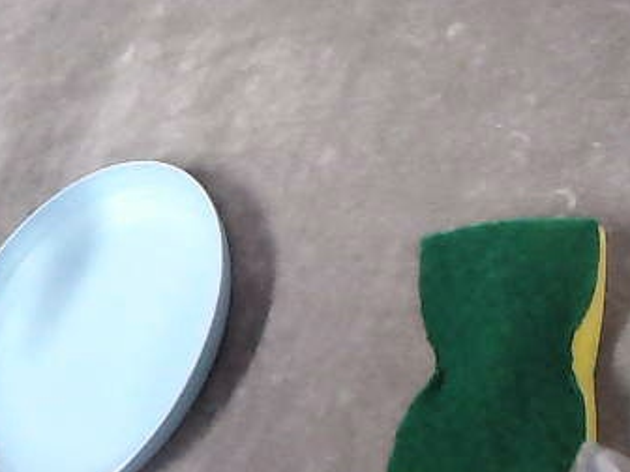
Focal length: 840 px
Does the plate located at column 90, row 338 or the cloth located at column 499, row 366 sit farther from the camera? The plate
Does the surface at column 21, row 362 or the surface at column 255, row 469 sit farther from the camera? The surface at column 21, row 362
Does the surface at column 479, row 47 or the surface at column 364, row 366 sit farther from the camera? The surface at column 479, row 47
Estimate the distance between the camera and the surface at column 104, row 463. Give it in centimeters. Roughly is fine. 40cm
Range to the surface at column 149, row 437? Give it in centimeters. Roughly is fine. 37cm
distance camera the surface at column 514, row 169
Give it in centimeters. Roughly is fine. 36cm
